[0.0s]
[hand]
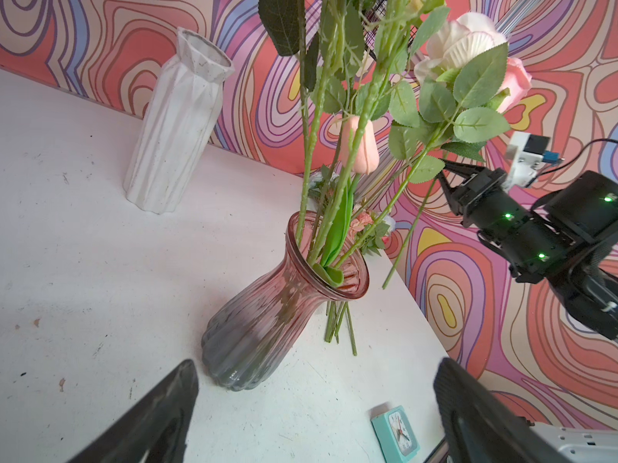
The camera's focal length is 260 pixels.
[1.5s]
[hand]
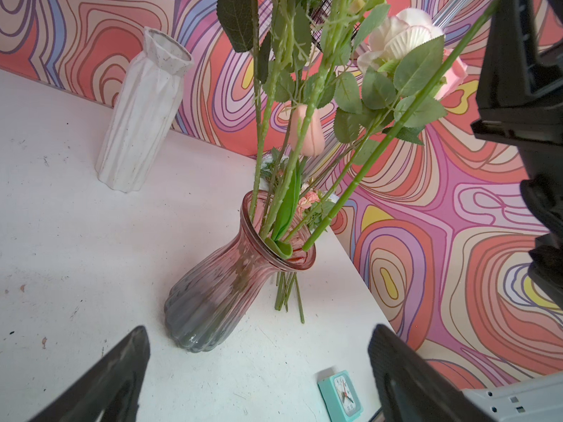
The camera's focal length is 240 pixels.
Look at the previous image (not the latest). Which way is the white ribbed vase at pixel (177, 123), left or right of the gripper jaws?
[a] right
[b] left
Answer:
b
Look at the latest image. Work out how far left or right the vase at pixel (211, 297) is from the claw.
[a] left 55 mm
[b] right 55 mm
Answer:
a
